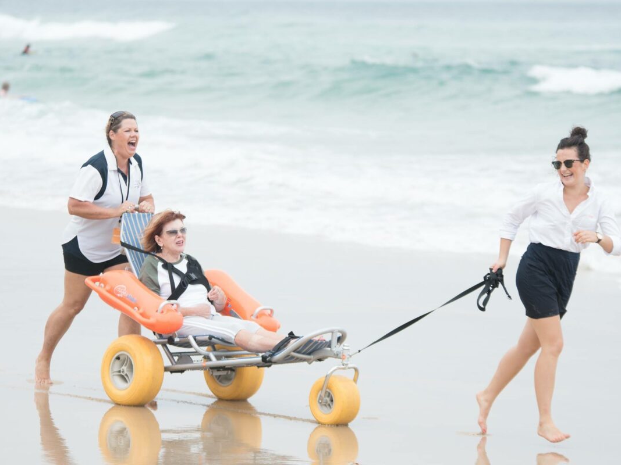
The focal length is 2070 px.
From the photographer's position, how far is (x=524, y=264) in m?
10.3

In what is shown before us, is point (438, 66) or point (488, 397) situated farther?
point (438, 66)

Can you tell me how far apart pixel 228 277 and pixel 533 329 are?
2.12m

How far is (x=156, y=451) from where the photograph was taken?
365 inches

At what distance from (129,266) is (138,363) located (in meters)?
1.23

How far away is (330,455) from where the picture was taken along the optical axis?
30.7ft

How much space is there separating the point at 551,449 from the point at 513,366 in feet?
2.39

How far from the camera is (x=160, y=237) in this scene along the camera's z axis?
11.2 m

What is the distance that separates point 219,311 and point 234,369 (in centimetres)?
36

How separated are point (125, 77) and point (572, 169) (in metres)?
59.3

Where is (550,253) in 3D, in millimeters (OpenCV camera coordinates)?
(1179, 101, 10138)

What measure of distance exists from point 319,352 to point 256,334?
491 millimetres

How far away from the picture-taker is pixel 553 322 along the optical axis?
10083 mm

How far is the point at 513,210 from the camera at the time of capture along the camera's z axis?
10340 millimetres

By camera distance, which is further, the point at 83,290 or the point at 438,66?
the point at 438,66

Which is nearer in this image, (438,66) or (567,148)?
(567,148)

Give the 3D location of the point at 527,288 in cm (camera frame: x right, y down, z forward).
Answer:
(106, 27, 1015)

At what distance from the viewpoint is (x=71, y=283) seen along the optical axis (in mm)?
11775

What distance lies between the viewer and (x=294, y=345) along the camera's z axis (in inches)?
396

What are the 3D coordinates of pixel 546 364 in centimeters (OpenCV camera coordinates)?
(116, 65, 1018)

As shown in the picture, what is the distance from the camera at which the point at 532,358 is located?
45.2 feet
